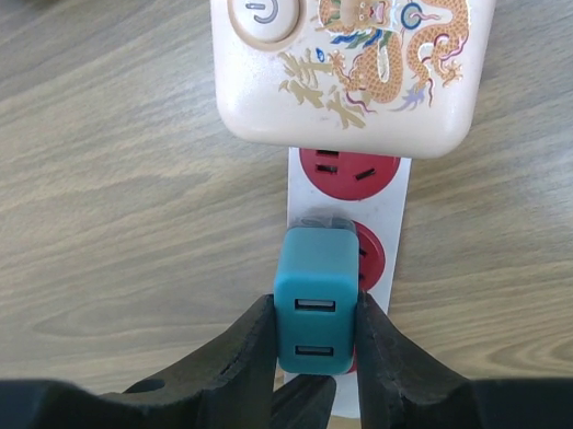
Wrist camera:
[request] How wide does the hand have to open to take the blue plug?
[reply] Roughly 2.5 cm
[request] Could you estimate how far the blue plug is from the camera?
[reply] Roughly 13.2 cm
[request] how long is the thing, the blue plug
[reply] Roughly 4.8 cm
